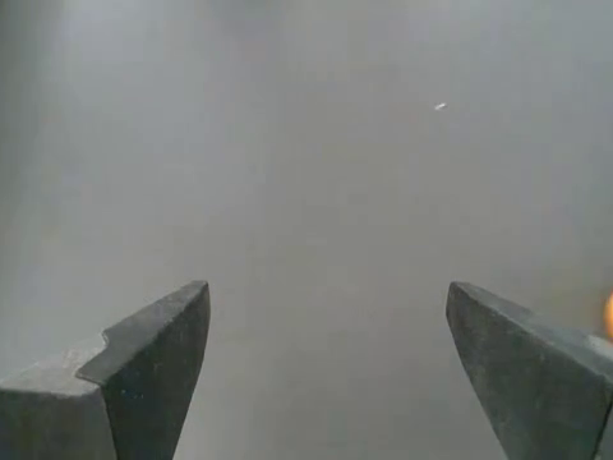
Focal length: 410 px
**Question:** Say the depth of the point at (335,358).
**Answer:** 17.1 cm

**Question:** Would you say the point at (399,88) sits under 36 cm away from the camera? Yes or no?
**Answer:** Yes

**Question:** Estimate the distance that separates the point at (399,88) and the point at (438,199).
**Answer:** 6.6 cm

